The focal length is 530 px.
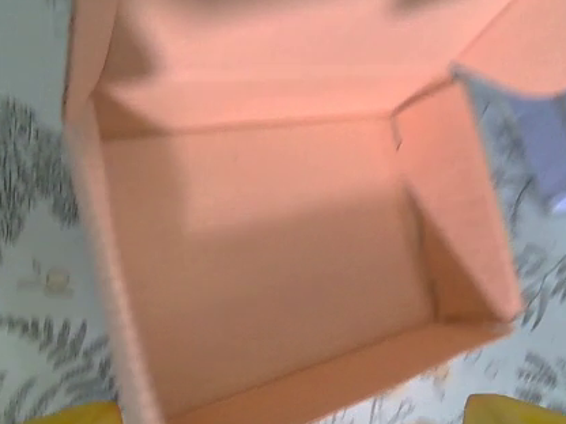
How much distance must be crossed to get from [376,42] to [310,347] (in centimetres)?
11.5

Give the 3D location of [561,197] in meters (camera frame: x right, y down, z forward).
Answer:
(0.149, -0.008, 0.283)

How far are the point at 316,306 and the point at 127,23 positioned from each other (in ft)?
0.41

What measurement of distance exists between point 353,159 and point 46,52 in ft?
0.46

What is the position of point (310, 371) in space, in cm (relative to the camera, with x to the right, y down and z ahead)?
(1.1, 6.1, 20.1)

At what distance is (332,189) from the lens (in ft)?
0.73

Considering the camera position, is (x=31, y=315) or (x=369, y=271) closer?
(x=31, y=315)

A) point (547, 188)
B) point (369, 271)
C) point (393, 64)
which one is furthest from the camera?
point (547, 188)

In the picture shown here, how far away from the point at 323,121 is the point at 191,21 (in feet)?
0.32

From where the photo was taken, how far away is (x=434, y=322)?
236mm

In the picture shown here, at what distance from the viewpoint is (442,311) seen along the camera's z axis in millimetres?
238

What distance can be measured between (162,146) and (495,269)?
0.14 meters

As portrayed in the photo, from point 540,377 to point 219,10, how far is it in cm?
22.3

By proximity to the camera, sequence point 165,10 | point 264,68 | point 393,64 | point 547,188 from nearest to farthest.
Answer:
point 165,10
point 264,68
point 393,64
point 547,188

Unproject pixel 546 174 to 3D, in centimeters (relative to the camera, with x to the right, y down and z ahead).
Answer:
(14.5, -2.0, 29.0)

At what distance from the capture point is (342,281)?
21.9 centimetres

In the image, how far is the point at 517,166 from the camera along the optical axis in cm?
30.2

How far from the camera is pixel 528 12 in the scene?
0.17m

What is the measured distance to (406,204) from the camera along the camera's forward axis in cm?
24.3

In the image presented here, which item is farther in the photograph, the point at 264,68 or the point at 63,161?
the point at 63,161

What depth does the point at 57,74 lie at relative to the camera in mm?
226

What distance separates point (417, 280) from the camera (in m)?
0.24
